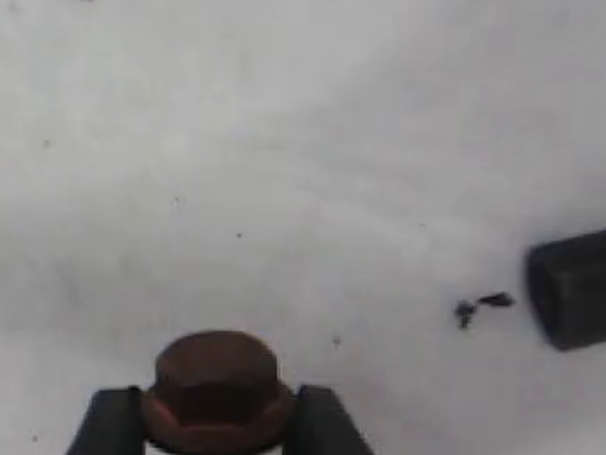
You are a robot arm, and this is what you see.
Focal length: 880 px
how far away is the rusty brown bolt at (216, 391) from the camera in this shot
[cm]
10 cm
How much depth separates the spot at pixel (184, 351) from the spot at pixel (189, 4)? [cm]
4 cm
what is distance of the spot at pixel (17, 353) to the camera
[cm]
16 cm
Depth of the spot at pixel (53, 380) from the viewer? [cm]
16 cm
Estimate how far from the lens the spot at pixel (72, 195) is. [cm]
15 cm
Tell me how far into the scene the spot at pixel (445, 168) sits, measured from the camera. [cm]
16 cm
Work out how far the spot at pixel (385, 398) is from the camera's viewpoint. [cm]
17 cm
